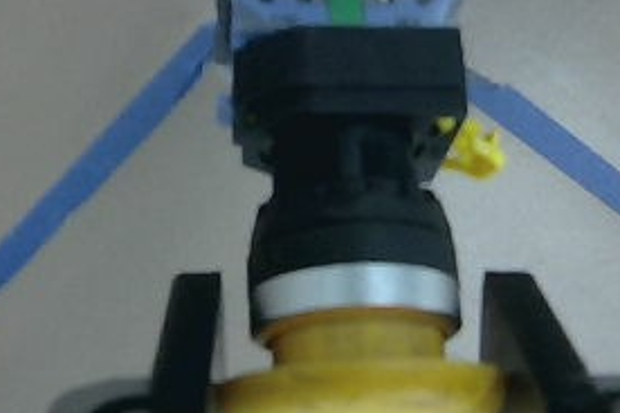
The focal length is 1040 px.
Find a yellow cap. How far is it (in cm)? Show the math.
Location: (362, 375)
Opposite edges: (248, 377), (497, 377)
Span in pixels = 497 - 248 = 249 px
True span ≈ 3.2 cm
Depth = focal length × true span / span in pixels = 1040 × 3.2 / 249 = 13.4 cm
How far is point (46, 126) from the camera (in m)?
0.242
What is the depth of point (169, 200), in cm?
25.8
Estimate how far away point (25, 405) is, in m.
0.285
